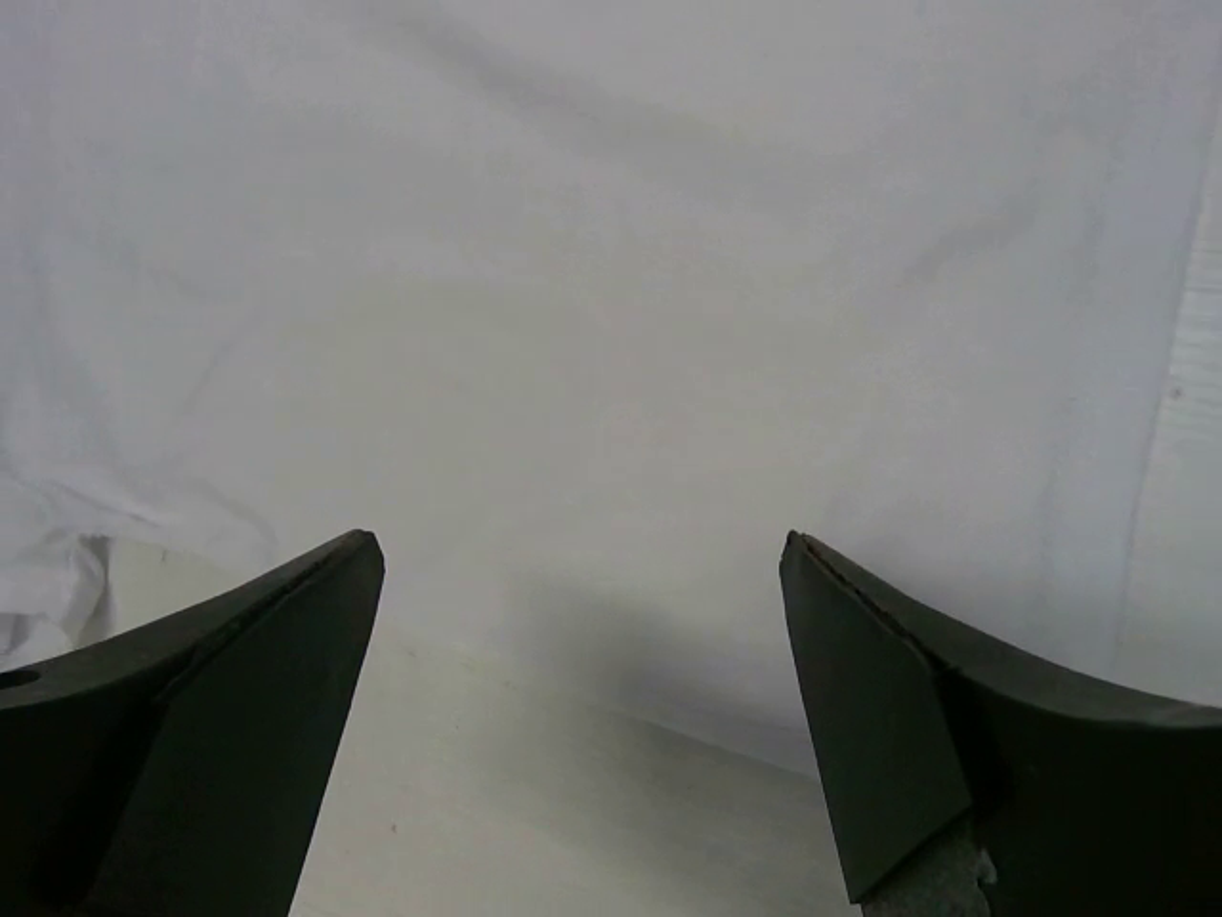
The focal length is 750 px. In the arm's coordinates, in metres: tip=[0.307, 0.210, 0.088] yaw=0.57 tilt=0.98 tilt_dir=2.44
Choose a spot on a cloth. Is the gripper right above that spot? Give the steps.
Cloth: at (583, 297)
Spot straight below the gripper: (689, 536)
Error right in the image ≈ -0.033 m
Error up in the image ≈ 0.072 m
Image right, in the arm's axes = (cos(yaw), sin(yaw)) = (cos(0.57), sin(0.57)) = (0.842, 0.540)
Image up, in the arm's axes = (-sin(yaw), cos(yaw)) = (-0.540, 0.842)
Move = error right × image right + error up × image up = -0.033 × (0.842, 0.540) + 0.072 × (-0.540, 0.842) = (-0.067, 0.043) m
Target = tip + move = (0.307, 0.210) + (-0.067, 0.043) = (0.240, 0.253) m
Length of the move = √((-0.067)² + 0.043²) = 0.080 m
Lined up (within 0.02 m)? 0.080 ≥ 0.02, so no
